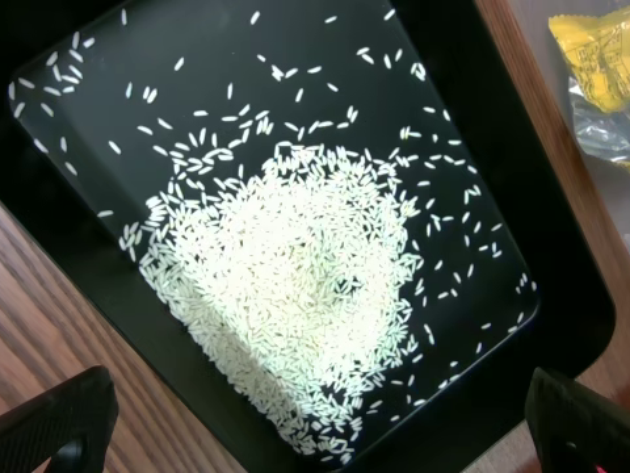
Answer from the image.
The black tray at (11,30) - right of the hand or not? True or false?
false
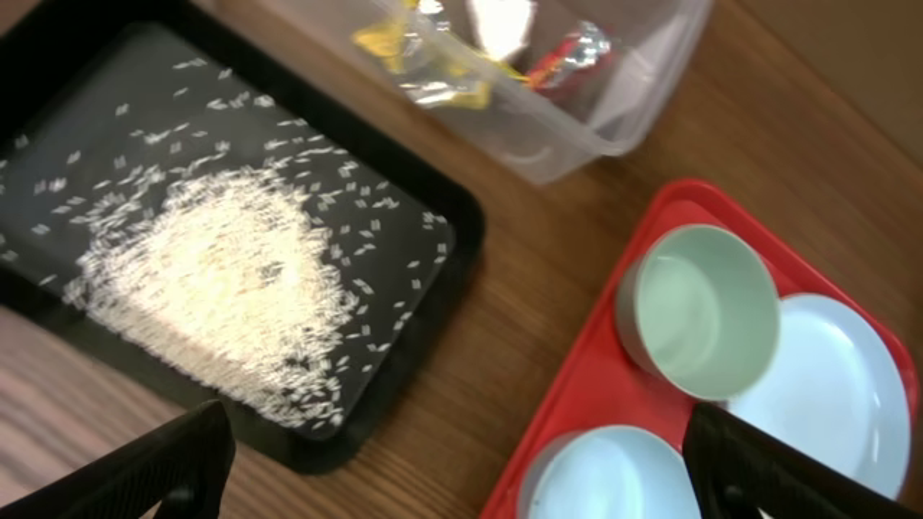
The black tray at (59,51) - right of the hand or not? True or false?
false
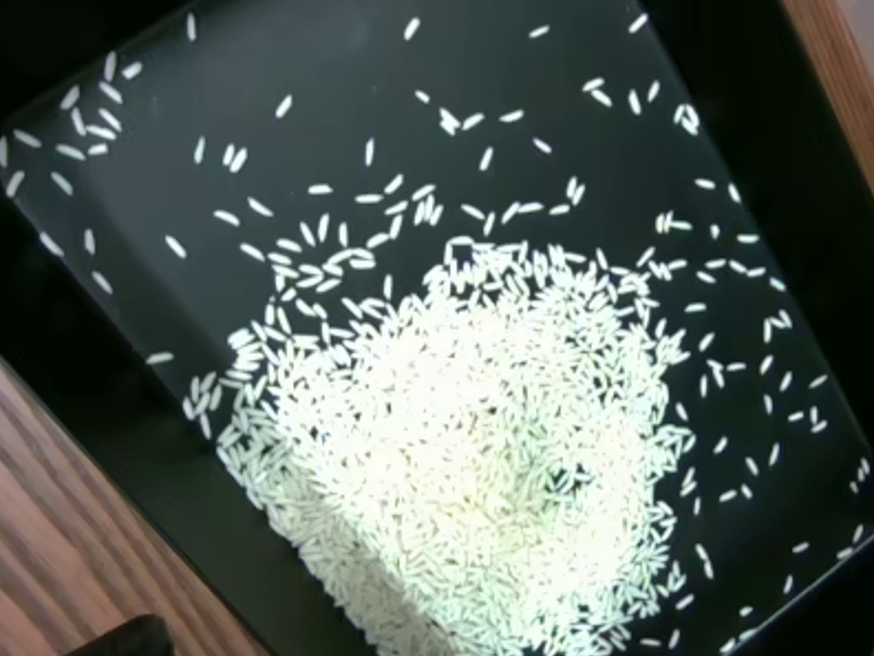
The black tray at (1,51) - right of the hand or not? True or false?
false
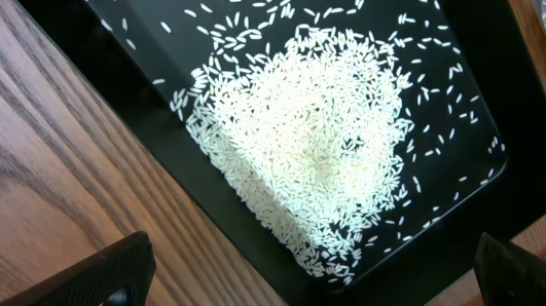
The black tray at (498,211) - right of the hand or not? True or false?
true
